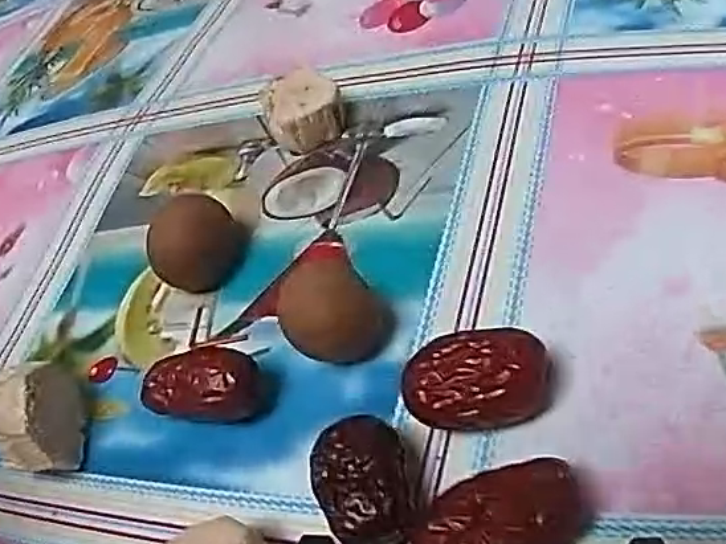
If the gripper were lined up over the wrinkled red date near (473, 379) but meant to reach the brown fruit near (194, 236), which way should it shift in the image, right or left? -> left
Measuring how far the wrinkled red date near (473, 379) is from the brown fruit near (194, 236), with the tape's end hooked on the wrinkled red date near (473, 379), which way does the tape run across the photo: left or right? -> left
